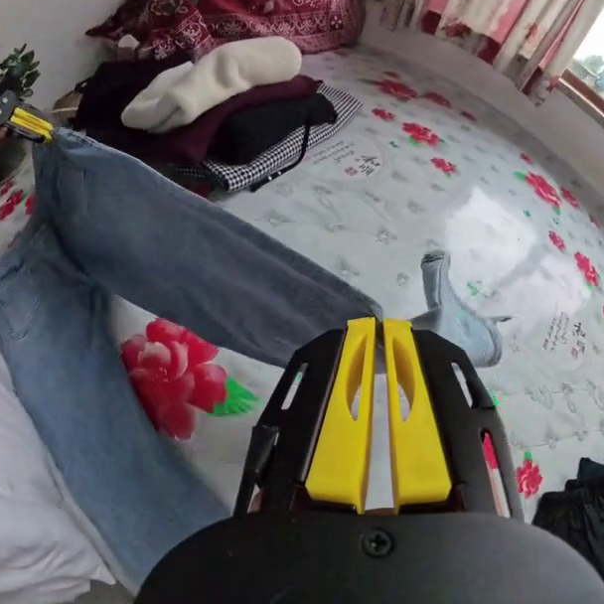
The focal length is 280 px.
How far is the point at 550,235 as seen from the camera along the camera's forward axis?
0.59 m

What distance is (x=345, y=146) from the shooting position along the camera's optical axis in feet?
2.14

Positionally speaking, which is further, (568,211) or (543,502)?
(568,211)

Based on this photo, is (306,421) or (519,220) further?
(519,220)

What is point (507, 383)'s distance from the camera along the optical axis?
1.288 feet

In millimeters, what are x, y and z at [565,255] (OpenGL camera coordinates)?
(749, 160, -560)

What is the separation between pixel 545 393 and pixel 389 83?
3.885 ft

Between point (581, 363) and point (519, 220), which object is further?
point (519, 220)

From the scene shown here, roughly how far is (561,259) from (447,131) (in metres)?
0.56

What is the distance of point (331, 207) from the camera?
0.55 metres

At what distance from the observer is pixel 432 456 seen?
0.06m

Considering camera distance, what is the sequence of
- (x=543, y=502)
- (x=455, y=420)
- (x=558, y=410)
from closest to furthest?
(x=455, y=420) < (x=543, y=502) < (x=558, y=410)

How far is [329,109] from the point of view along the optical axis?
0.60m

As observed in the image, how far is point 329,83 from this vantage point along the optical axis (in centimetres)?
83.3

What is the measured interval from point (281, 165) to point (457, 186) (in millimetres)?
449

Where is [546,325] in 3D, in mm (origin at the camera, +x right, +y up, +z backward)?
(535, -41, -452)

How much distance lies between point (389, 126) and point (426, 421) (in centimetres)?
89.4

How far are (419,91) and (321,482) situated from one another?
1.30m

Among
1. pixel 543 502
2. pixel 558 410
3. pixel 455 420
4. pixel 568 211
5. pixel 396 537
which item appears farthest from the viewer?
pixel 568 211

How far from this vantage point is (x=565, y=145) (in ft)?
2.32

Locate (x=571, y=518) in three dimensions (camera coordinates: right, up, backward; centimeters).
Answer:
(46.5, -39.4, -23.6)

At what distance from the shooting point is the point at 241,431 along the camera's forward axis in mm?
356

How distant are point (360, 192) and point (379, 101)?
0.52 m
